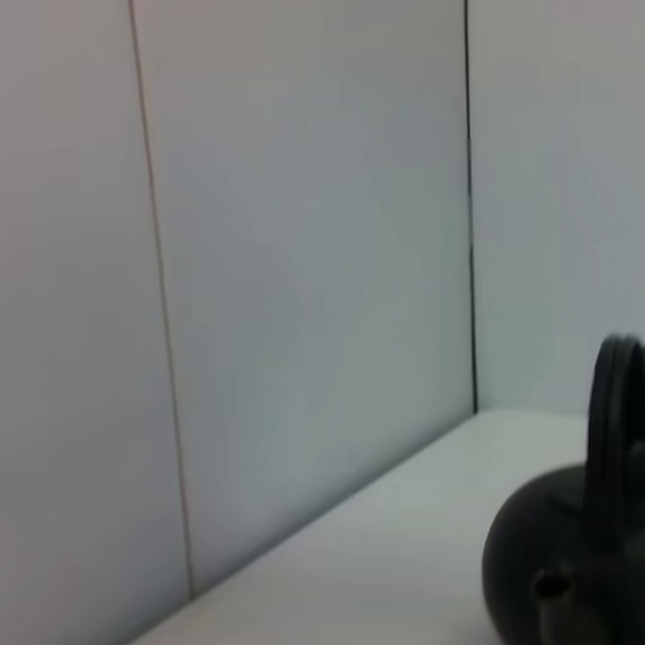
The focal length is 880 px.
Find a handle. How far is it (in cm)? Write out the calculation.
Pixel: (619, 461)
Edge pixels: (614, 541), (627, 336)
Apparent span = √((627 − 614)² + (541 − 336)²) = 205 px
Actual span ≈ 8.9 cm
Distance = focal length × actual span ÷ apparent span = 880 × 8.9 ÷ 205 = 38.2 cm
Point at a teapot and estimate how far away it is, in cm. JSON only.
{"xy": [635, 577], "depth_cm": 35.4}
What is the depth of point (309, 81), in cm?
58.1
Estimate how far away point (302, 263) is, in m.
0.591
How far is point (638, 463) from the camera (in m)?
0.388
